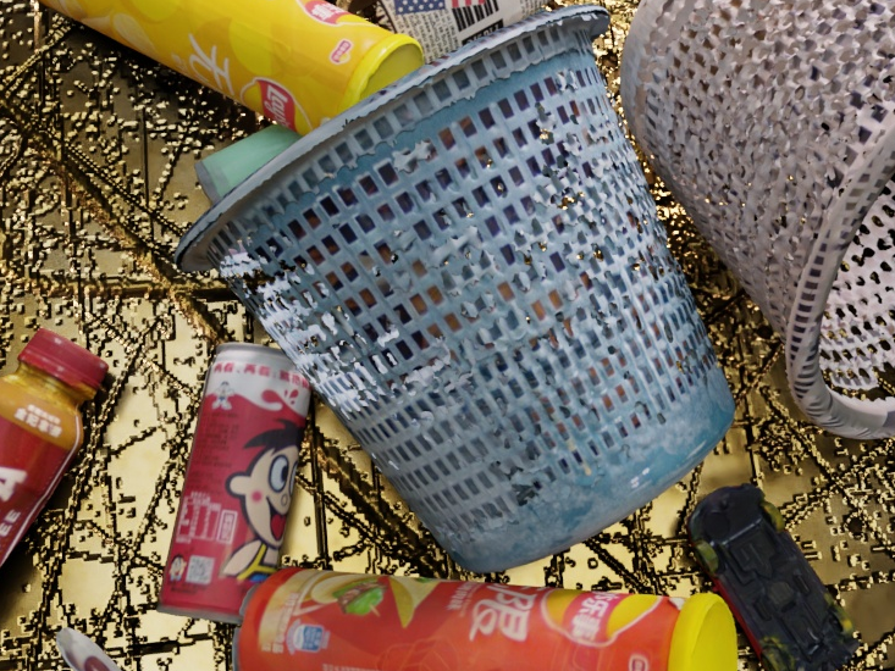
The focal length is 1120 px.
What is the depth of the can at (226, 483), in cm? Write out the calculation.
Edges: (270, 348), (212, 620)
True size ≈ 13.8 cm
Size in the image = √((270 − 212)² + (620 − 348)²) = 278 px
Distance from the camera = focal length × true size / size in the image = 1120 × 13.8 / 278 = 55.6 cm
